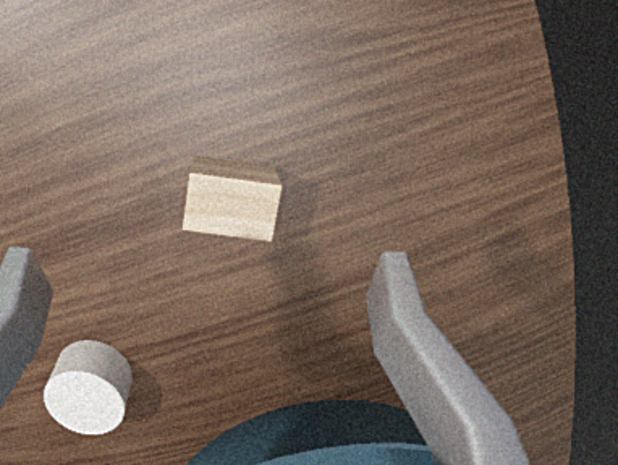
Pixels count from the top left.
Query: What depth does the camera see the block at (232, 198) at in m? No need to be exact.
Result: 0.21 meters.
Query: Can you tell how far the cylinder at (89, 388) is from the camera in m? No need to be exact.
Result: 0.24 meters.
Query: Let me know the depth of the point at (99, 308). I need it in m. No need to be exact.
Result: 0.26 meters.
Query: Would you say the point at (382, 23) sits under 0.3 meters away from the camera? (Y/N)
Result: Y.
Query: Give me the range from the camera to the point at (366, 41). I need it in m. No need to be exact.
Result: 0.23 meters.
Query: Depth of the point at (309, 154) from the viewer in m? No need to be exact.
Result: 0.24 meters.
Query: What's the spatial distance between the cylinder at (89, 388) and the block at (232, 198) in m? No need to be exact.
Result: 0.12 meters.
